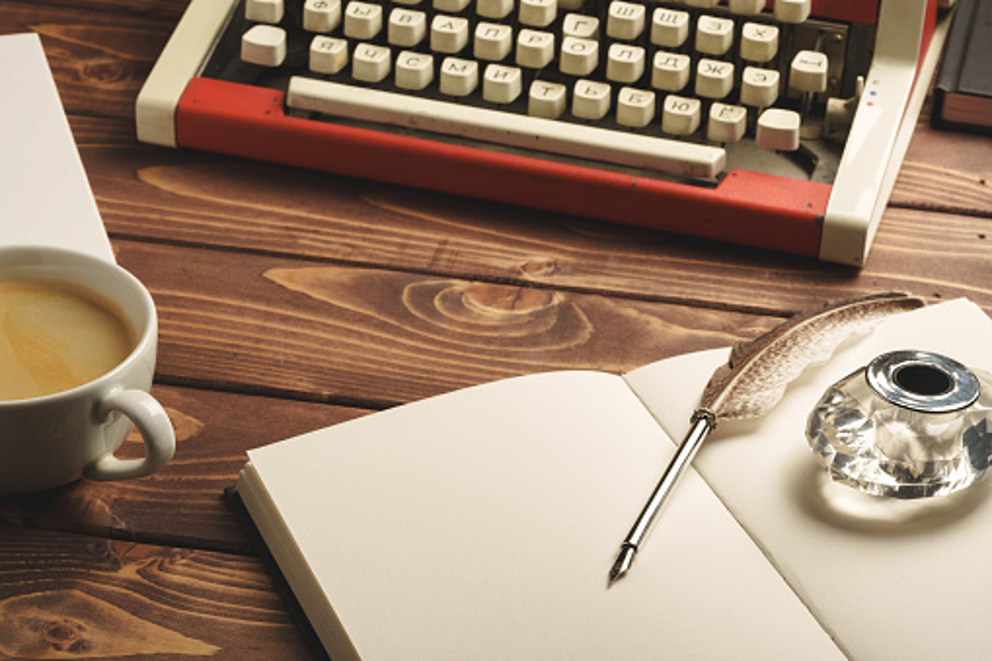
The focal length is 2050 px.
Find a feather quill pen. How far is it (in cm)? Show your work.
Position in the image: (763, 387)
Edges: (610, 570), (899, 293)
Apparent size = √((899 − 610)² + (570 − 293)²) = 400 px
Real size ≈ 15.7 cm
Depth = focal length × real size ÷ apparent size = 2050 × 15.7 ÷ 400 = 80.5 cm
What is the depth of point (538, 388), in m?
0.79
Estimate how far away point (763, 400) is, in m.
0.79
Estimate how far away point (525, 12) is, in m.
1.00
